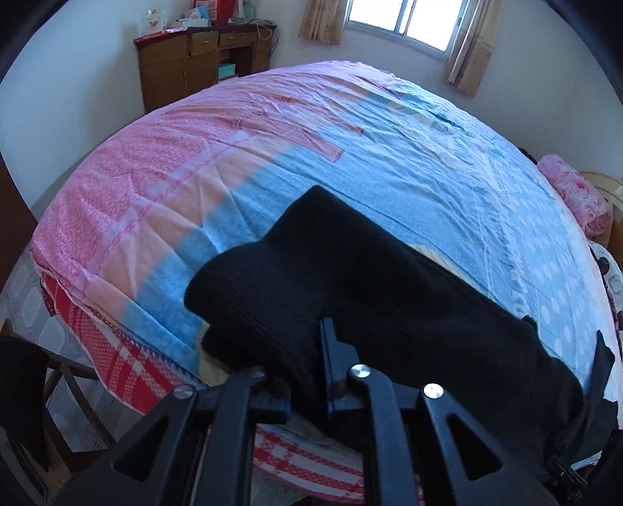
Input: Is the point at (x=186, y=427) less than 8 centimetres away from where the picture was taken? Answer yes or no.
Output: yes
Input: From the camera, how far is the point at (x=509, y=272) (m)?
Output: 0.222 metres from the camera.
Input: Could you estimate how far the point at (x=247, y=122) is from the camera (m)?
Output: That's 0.253 metres.
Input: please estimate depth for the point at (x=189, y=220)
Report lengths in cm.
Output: It's about 15.9 centimetres away.
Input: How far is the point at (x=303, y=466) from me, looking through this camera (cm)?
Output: It's 9.3 centimetres away.
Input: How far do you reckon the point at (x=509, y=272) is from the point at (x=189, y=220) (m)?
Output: Around 0.356 metres, point to point.
